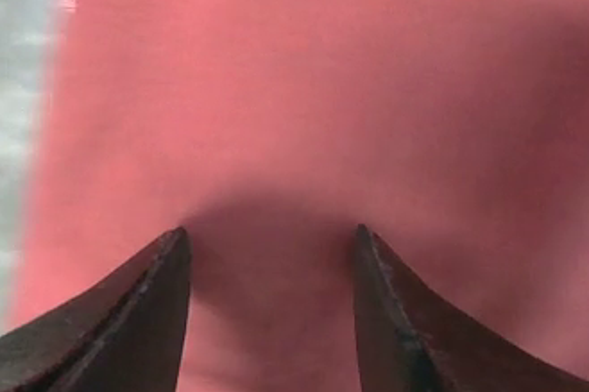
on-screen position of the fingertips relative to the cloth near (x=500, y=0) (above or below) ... below
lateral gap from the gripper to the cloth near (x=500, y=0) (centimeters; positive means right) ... +4.3
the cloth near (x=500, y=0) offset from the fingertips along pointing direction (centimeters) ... 2.6
